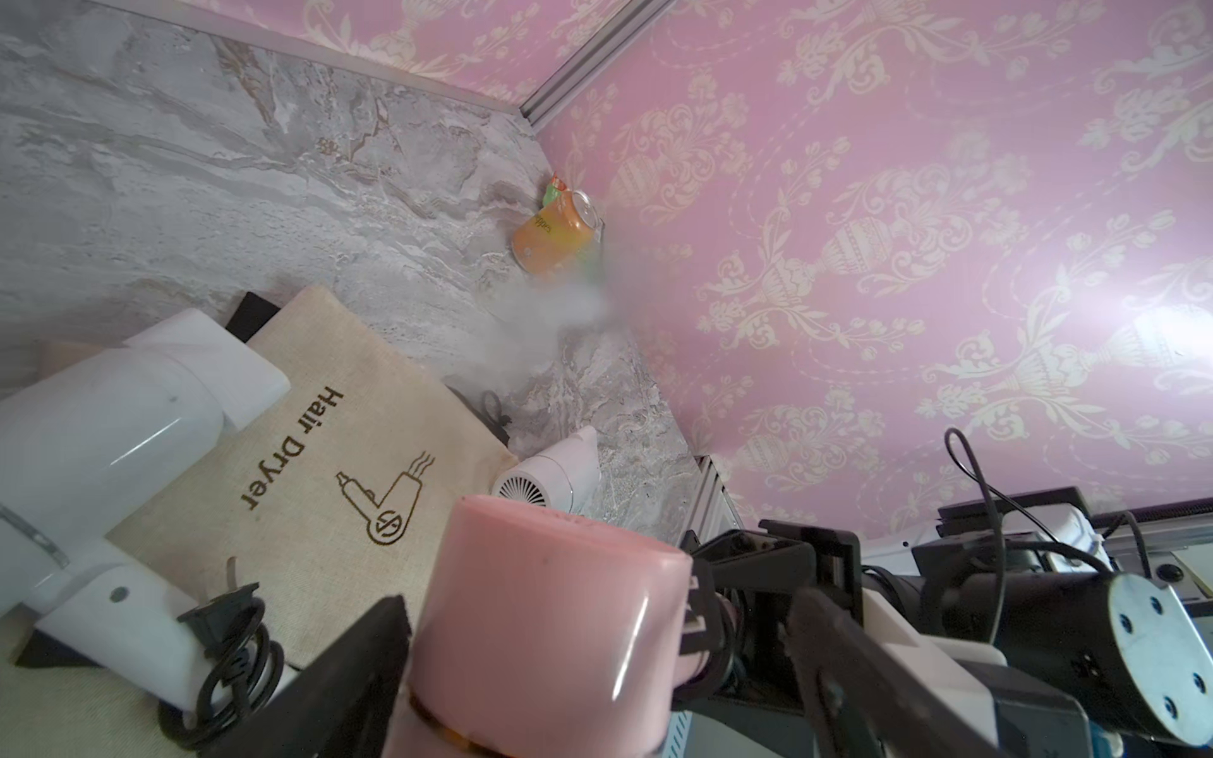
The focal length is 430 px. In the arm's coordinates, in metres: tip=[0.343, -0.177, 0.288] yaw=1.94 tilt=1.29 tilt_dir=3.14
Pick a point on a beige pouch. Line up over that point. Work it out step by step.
Beige pouch: pixel (341, 485)
Going straight down, the gripper lands at: (244, 668)
Error right in the image ≈ 0.027 m
Error up in the image ≈ 0.108 m
Image right, in the arm's axes = (cos(yaw), sin(yaw)) = (cos(1.94), sin(1.94)) = (-0.361, 0.933)
Image up, in the arm's axes = (-sin(yaw), cos(yaw)) = (-0.933, -0.361)
Move = error right × image right + error up × image up = 0.027 × (-0.361, 0.933) + 0.108 × (-0.933, -0.361) = (-0.111, -0.014) m
Goal = tip + move = (0.343, -0.177) + (-0.111, -0.014) = (0.232, -0.191) m
Distance to move = √((-0.111)² + (-0.014)²) = 0.112 m
Lined up before moving (within 0.02 m)? 0.112 ≥ 0.02, so no
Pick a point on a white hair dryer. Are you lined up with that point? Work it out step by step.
White hair dryer: pixel (111, 419)
Going straight down, the gripper lands at: (244, 668)
Error right in the image ≈ -0.093 m
Error up in the image ≈ 0.082 m
Image right, in the arm's axes = (cos(yaw), sin(yaw)) = (cos(1.94), sin(1.94)) = (-0.361, 0.933)
Image up, in the arm's axes = (-sin(yaw), cos(yaw)) = (-0.933, -0.361)
Move = error right × image right + error up × image up = -0.093 × (-0.361, 0.933) + 0.082 × (-0.933, -0.361) = (-0.043, -0.116) m
Goal = tip + move = (0.343, -0.177) + (-0.043, -0.116) = (0.300, -0.293) m
Distance to move = √((-0.043)² + (-0.116)²) = 0.124 m
Lined up (within 0.02 m)? 0.124 ≥ 0.02, so no
